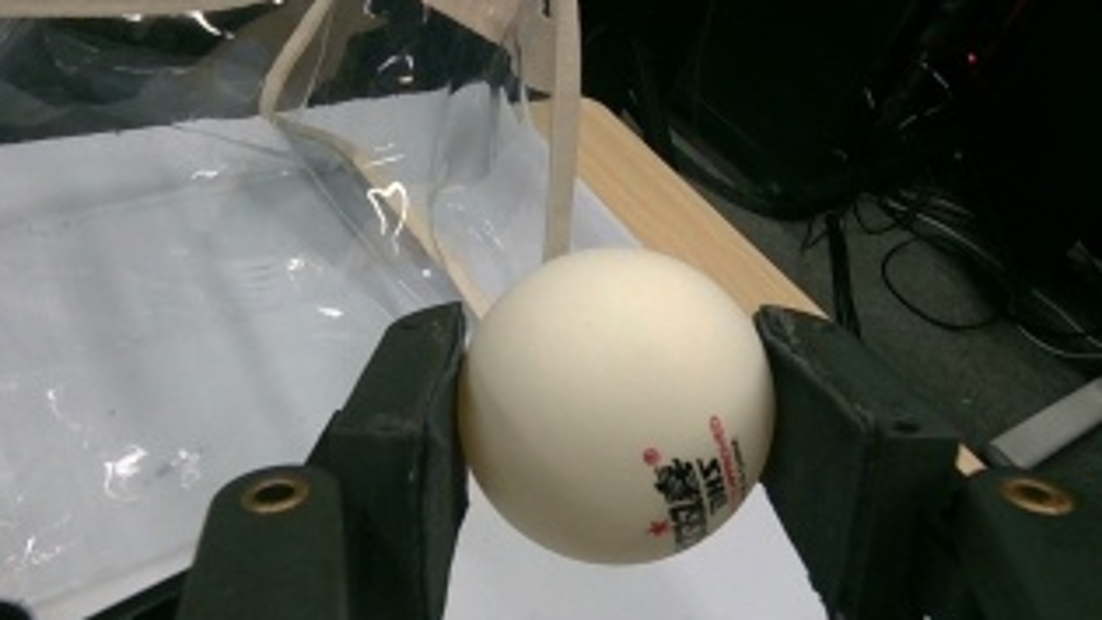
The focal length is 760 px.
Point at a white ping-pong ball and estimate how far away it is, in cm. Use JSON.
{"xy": [613, 404], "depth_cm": 8.2}
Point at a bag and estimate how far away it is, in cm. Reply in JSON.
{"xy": [138, 236], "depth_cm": 37.6}
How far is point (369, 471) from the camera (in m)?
0.07
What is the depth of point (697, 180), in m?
1.63
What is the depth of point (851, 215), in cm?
168.7
